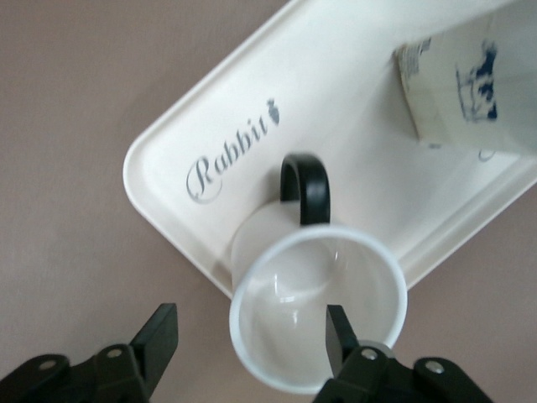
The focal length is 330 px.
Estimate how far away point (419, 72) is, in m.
0.20
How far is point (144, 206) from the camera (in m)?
0.22
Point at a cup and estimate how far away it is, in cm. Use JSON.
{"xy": [297, 264], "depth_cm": 25.1}
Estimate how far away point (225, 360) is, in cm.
26.7
